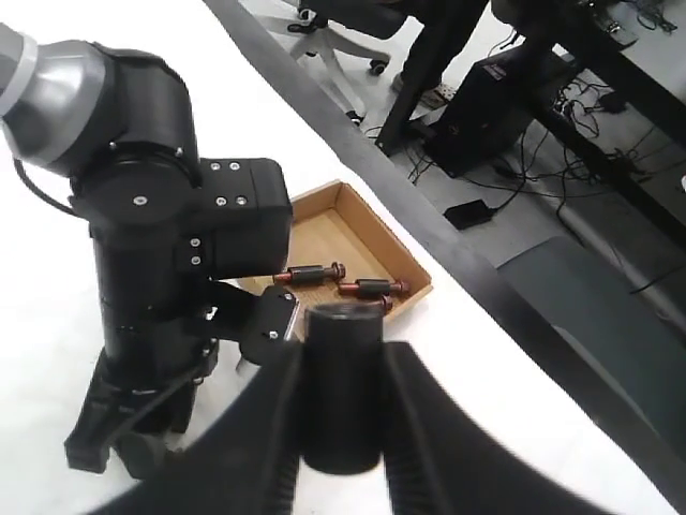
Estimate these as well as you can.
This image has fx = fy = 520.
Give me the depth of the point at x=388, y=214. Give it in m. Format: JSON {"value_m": 0.616}
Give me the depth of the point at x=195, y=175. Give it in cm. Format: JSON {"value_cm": 28.4}
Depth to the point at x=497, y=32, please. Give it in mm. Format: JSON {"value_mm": 2388}
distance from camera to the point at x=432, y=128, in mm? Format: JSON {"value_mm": 1787}
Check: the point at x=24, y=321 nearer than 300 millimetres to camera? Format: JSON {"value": false}
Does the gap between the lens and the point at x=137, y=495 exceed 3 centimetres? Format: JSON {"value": true}
